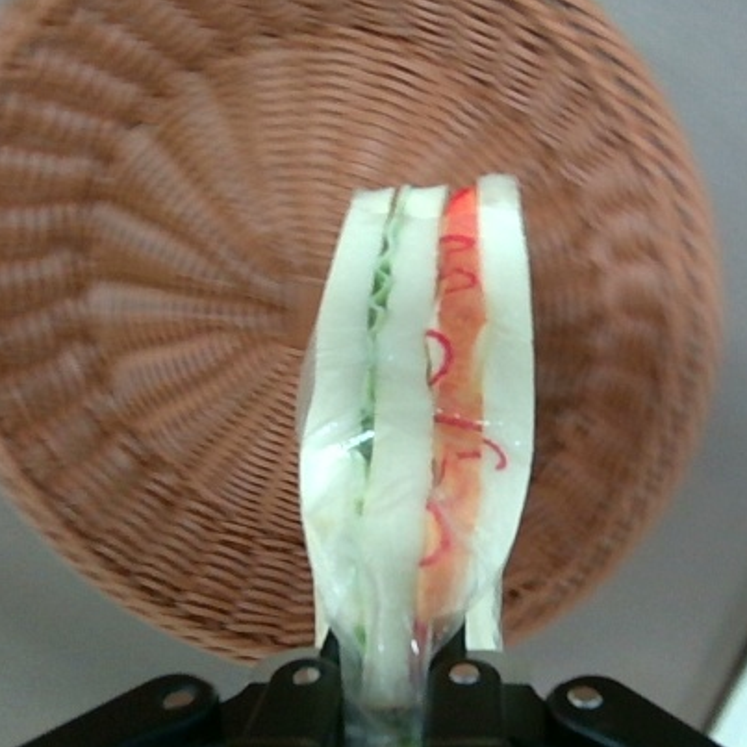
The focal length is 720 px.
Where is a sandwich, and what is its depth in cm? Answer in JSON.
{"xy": [414, 434], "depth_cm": 15.5}
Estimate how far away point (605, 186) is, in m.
0.257
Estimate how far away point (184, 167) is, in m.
0.291
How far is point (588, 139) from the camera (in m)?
0.252
